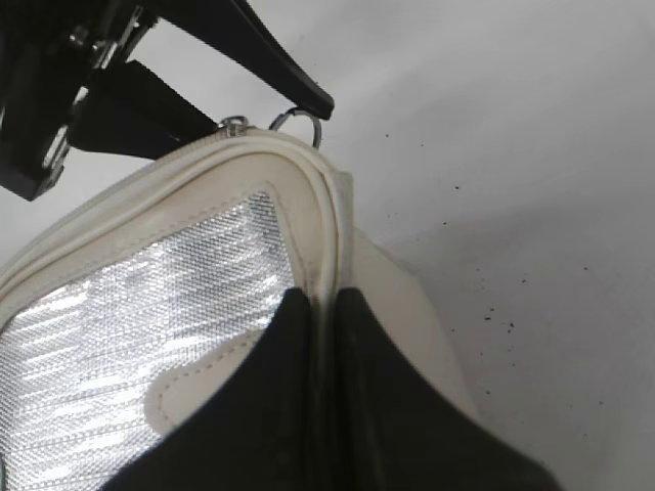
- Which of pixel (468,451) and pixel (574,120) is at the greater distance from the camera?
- Pixel (574,120)
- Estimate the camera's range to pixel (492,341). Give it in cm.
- 18.9 cm
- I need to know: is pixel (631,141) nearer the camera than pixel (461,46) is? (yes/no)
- Yes
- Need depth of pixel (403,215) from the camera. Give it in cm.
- 21.6 cm
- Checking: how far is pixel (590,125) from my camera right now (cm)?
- 19.6 cm
